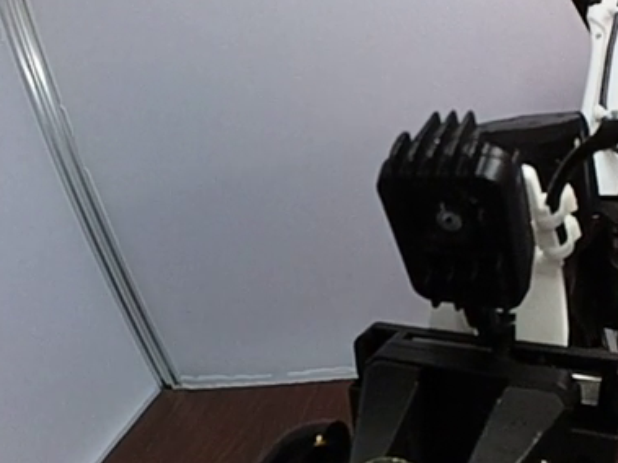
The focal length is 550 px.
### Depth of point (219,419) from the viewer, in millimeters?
763 millimeters

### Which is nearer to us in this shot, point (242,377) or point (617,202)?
Point (617,202)

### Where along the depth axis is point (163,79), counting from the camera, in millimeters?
745 millimeters

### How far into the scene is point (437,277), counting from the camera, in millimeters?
152 millimeters

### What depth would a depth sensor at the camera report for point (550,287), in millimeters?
167 millimeters

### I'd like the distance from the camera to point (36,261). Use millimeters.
760 millimeters

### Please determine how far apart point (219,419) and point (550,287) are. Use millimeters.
682 millimeters

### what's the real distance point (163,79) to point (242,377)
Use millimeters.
495 millimeters

